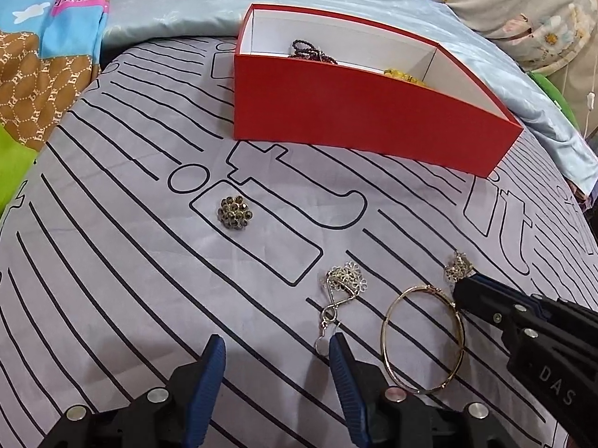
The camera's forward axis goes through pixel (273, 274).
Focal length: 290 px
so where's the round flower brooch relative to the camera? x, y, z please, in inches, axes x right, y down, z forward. (-0.8, -1.1, 5.8)
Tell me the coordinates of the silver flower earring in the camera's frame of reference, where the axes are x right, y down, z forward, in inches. (1.4, 0.4, 5.7)
